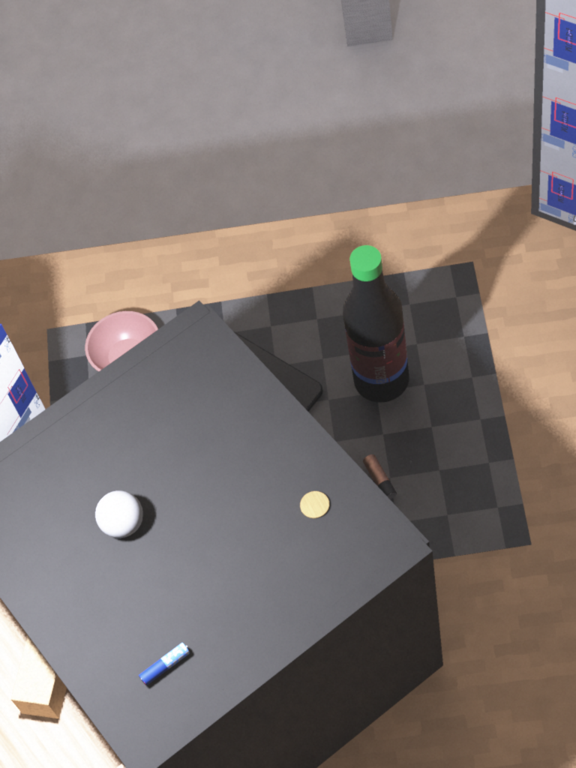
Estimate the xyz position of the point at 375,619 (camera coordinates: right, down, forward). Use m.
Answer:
(0.074, 0.198, 1.356)

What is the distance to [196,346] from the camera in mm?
1456

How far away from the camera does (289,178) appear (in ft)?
9.765

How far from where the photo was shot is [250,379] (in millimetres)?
1432

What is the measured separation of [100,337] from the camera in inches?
70.27

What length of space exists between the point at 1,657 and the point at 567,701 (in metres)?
0.535

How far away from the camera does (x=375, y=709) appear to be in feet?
5.005

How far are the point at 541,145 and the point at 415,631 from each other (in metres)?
0.486

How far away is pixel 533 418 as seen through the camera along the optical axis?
1.692m

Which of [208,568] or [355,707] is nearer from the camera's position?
[208,568]

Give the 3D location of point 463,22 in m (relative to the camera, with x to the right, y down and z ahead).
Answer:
(0.340, -0.697, 3.112)

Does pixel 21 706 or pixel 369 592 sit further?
pixel 21 706

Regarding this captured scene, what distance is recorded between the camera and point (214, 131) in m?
3.051

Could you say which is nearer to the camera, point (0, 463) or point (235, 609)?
point (235, 609)

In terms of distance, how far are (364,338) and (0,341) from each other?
0.365 metres

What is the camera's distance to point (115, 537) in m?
1.353

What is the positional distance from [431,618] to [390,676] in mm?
78
